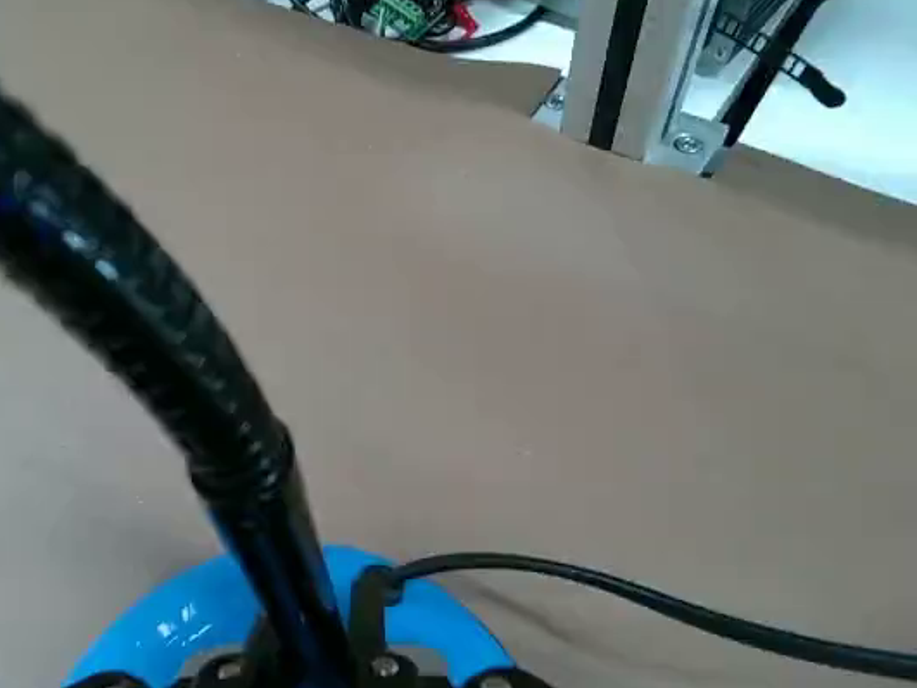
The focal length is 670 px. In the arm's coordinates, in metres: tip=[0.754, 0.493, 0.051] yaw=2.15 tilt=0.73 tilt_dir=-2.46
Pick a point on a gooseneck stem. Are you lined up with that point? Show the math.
Gooseneck stem: pixel (107, 268)
Where the gripper would land if lowered straight down: (330, 609)
Gap right in the picture ≈ 0.000 m
Gap up in the picture ≈ -0.008 m (measured parallel to the ground, though from here the point appears above the landing spot)
Picture right, in the arm's axes = (cos(yaw), sin(yaw)) = (cos(2.15), sin(2.15)) = (-0.547, 0.837)
Picture up, in the arm's axes = (-sin(yaw), cos(yaw)) = (-0.837, -0.547)
Move = gap right × picture right + gap up × picture up = 0.000 × (-0.547, 0.837) + (-0.008) × (-0.837, -0.547) = (0.007, 0.004) m
Target = tip + move = (0.754, 0.493) + (0.007, 0.004) = (0.761, 0.497) m
Distance to move = √(0.007² + 0.004²) = 0.008 m
Lined up (within 0.02 m)? 0.008 < 0.02, so yes
